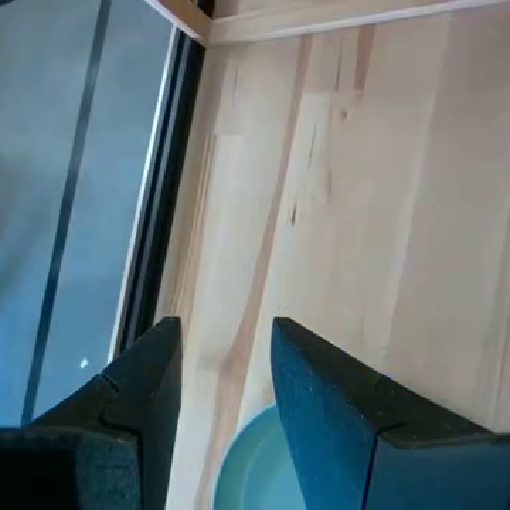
Prompt: fingertips to the mint green plate at (x=258, y=486), full move in tool frame pls
Measure in cm. Round it.
Response: right: 4, down: 19, forward: 14

